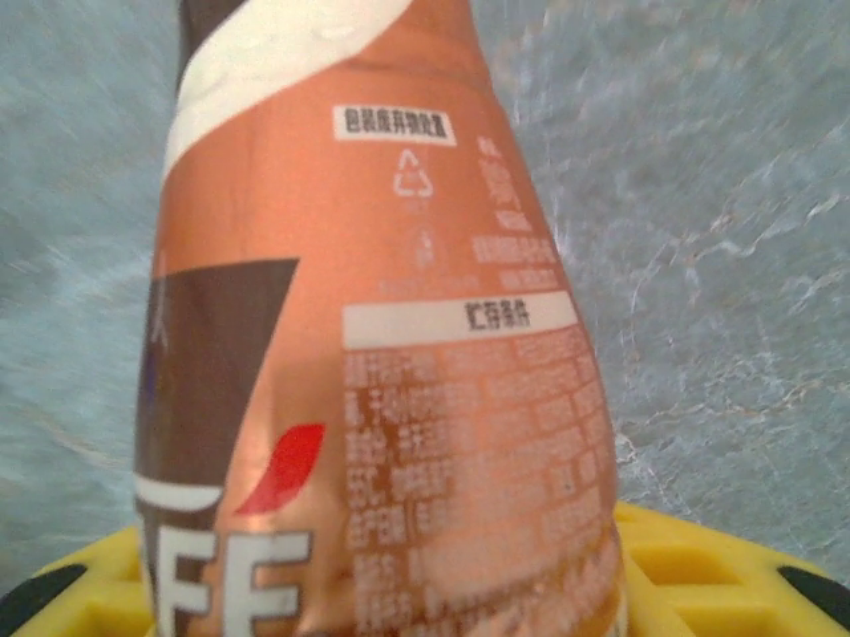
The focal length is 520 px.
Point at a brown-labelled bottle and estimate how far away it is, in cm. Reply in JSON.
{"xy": [385, 372], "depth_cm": 5.1}
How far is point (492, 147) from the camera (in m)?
0.067
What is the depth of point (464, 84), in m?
0.068
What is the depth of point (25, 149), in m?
0.152
